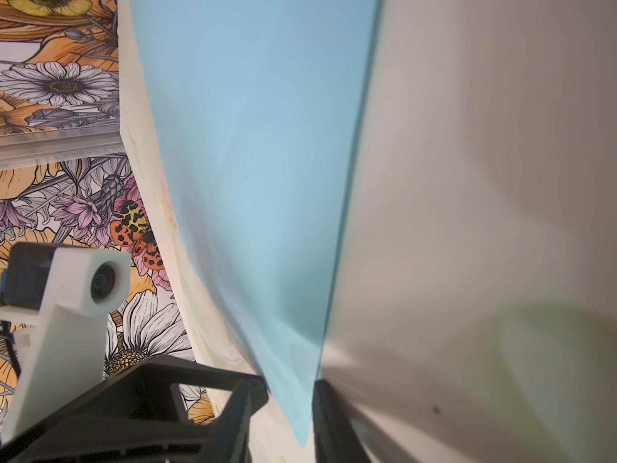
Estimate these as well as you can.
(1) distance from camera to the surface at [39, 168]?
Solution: 43.3 cm
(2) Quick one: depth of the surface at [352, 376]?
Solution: 9.4 cm
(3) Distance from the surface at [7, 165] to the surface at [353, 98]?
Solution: 63.8 cm
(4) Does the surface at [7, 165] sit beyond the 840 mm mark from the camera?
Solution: Nope
